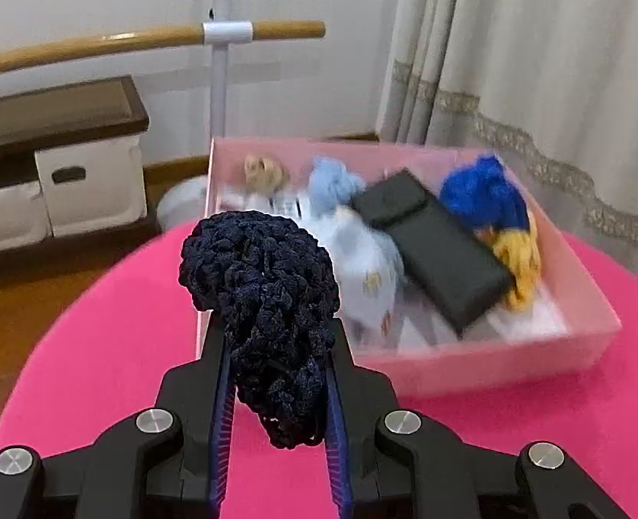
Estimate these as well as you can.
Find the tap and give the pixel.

not in frame

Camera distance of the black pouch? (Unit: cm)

around 32.5 cm

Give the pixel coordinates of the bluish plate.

not in this picture

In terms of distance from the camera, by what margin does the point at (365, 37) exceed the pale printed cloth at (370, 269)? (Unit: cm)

around 133.5 cm

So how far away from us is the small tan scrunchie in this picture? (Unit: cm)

around 40.3 cm

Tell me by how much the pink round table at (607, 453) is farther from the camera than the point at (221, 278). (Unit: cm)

around 16.7 cm

